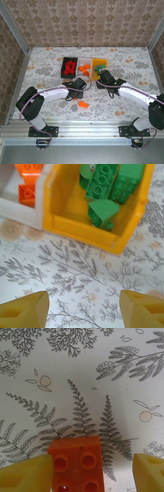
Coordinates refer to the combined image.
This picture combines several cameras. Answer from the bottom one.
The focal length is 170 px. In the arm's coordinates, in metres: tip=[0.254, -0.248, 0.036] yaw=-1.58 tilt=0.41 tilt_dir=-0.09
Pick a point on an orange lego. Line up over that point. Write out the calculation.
Orange lego: at (76, 473)
Where the gripper would land: (92, 459)
Offset right in the image ≈ -0.010 m
Offset up in the image ≈ -0.009 m
Image right, in the arm's axes = (cos(yaw), sin(yaw)) = (cos(-1.58), sin(-1.58)) = (-0.009, -1.000)
Image up, in the arm's axes = (-sin(yaw), cos(yaw)) = (1.000, -0.009)
Move = offset right · image right + offset up · image up = -0.010 · (-0.009, -1.000) + (-0.009) · (1.000, -0.009) = (-0.009, 0.010) m
New position = tip + move = (0.254, -0.248) + (-0.009, 0.010) = (0.245, -0.238) m
Distance to move = √((-0.009)² + 0.010²) = 0.013 m
Lined up to begin with (within 0.02 m)? 0.013 < 0.02, so yes
